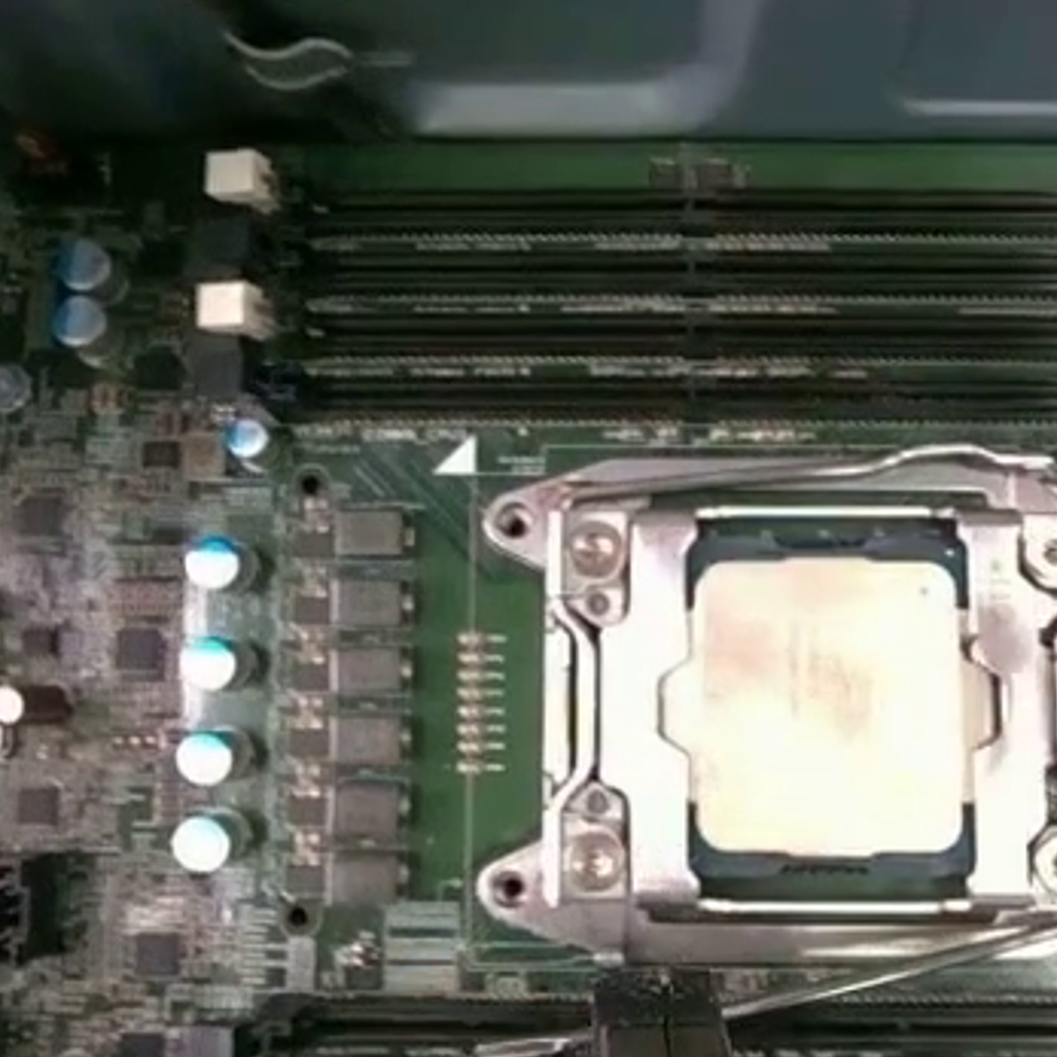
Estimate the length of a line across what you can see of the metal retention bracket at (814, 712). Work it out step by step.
Physical span ≈ 7.6 cm
Opposite edges: (804, 457), (825, 965)
Apparent span = √((825 - 804)² + (965 - 457)²) = 508 px
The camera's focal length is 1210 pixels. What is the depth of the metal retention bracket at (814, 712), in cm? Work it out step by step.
Depth = focal length · physical span / apparent span = 1210 · 7.6 / 508 = 18.1 cm
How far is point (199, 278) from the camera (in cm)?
19.0
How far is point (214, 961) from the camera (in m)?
0.181
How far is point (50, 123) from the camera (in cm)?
19.1
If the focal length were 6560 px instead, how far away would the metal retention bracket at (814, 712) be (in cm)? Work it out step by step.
Depth = focal length · physical span / apparent span = 6560 · 7.6 / 508 = 98.1 cm
